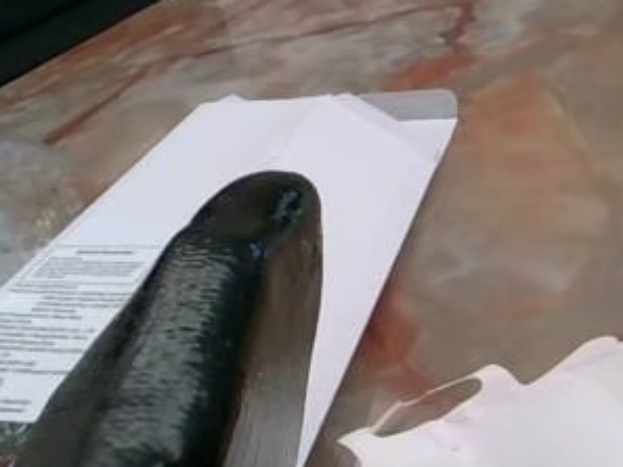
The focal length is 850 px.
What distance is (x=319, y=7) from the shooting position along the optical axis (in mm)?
647

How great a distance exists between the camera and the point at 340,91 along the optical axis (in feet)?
1.59

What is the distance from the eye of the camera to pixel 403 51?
0.52 m

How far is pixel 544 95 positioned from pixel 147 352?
375 millimetres

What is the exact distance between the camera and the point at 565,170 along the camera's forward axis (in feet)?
1.12

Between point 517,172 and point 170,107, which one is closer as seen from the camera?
point 517,172

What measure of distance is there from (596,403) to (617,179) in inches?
5.93

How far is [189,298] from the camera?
0.07 meters

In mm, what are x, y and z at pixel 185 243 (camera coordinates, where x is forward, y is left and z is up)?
(77, 11, -1)

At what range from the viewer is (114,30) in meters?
0.75

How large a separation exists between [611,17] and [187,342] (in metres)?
0.47

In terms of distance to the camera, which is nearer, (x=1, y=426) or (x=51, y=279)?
(x=1, y=426)

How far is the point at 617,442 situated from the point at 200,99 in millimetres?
395

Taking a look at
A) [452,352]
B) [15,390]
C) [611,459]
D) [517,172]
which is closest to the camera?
[611,459]

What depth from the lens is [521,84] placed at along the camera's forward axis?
0.43 meters

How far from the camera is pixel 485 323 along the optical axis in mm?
270

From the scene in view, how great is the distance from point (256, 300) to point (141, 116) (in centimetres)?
48.3

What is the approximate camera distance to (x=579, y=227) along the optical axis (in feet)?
0.99

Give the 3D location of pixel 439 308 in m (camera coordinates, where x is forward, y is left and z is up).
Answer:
(0.284, -0.043, -0.026)

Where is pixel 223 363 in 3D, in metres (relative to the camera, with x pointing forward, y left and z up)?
(0.063, 0.006, -0.010)

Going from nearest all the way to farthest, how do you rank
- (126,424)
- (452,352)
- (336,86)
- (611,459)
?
(126,424)
(611,459)
(452,352)
(336,86)

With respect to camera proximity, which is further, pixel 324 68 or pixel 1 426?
pixel 324 68
